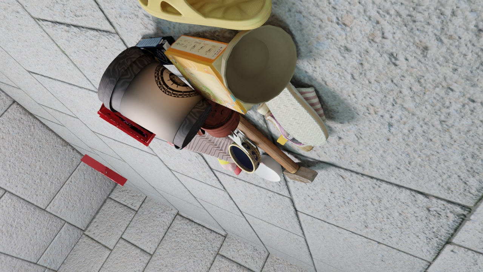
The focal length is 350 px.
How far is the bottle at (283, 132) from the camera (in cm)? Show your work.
Edge pixels: (258, 106), (309, 151)
Real size ≈ 16.7 cm
Size in the image = √((309 − 258)² + (151 − 106)²) = 68 px
Distance from the camera = focal length × real size / size in the image = 350 × 16.7 / 68 = 86.0 cm
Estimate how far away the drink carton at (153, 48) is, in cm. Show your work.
Edge pixels: (136, 44), (172, 43)
Real size ≈ 9.1 cm
Size in the image = √((172 − 136)² + (44 − 43)²) = 36 px
Distance from the camera = focal length × real size / size in the image = 350 × 9.1 / 36 = 88.5 cm
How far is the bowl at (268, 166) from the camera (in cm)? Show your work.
Edge pixels: (255, 170), (280, 180)
Real size ≈ 8.9 cm
Size in the image = √((280 − 255)² + (180 − 170)²) = 27 px
Distance from the camera = focal length × real size / size in the image = 350 × 8.9 / 27 = 115.4 cm
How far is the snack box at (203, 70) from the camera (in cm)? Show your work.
Edge pixels: (180, 36), (246, 112)
Real size ≈ 22.4 cm
Size in the image = √((246 − 180)² + (112 − 36)²) = 101 px
Distance from the camera = focal length × real size / size in the image = 350 × 22.4 / 101 = 77.6 cm
